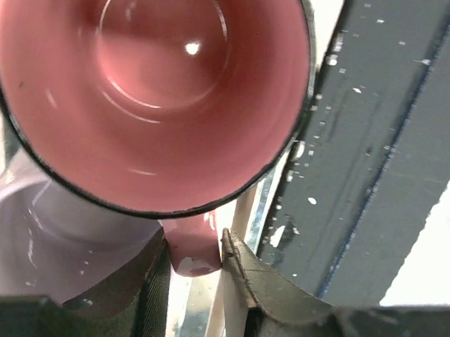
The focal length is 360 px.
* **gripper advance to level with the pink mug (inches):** 2.2
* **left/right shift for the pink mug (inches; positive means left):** 0.8
